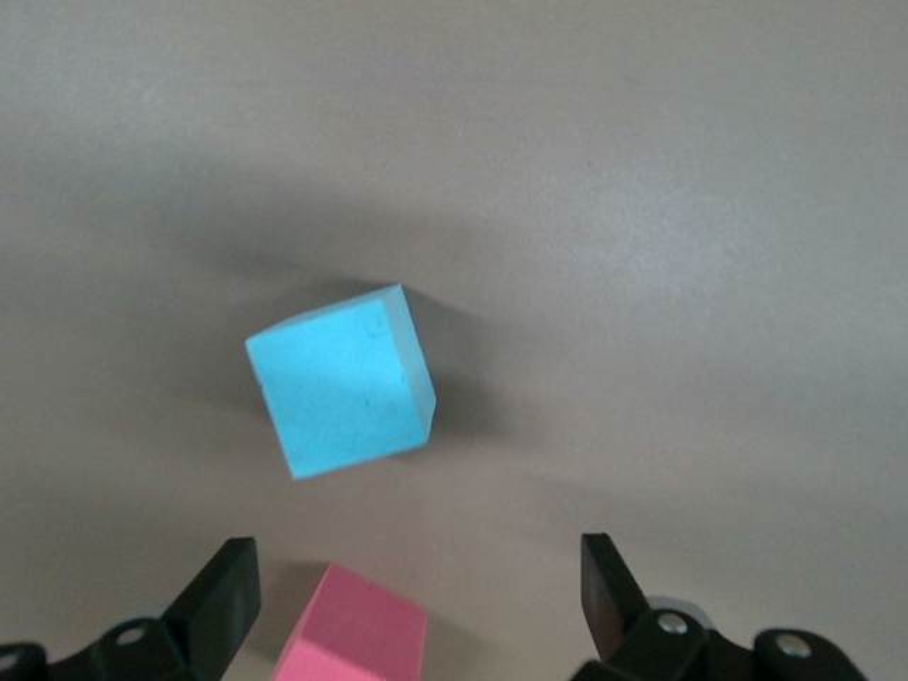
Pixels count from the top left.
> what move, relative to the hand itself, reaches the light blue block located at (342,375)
3.2 cm to the left / 4.2 cm up / 5.1 cm forward
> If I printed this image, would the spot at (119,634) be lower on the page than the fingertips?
yes
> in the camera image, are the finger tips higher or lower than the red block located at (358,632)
higher
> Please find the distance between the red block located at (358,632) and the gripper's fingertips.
~13.2 cm
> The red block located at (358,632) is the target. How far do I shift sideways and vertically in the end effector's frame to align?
3.6 cm to the left / 9.1 cm down
